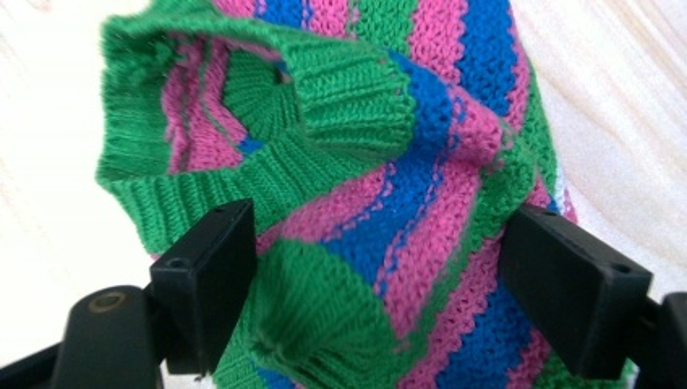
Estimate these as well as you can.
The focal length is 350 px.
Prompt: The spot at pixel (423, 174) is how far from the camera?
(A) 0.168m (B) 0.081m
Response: B

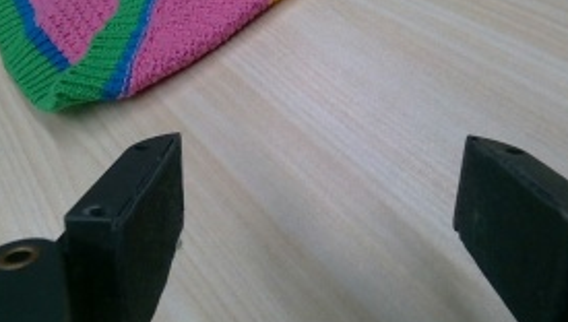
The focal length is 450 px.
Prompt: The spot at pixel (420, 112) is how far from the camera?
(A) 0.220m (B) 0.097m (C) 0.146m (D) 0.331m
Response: C

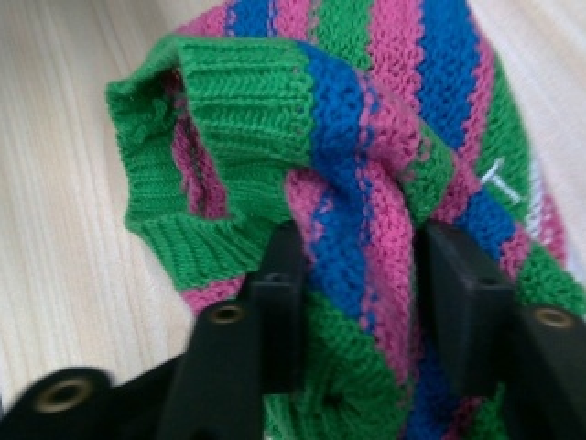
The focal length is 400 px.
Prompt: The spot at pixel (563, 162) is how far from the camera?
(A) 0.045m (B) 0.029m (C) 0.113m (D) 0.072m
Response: C

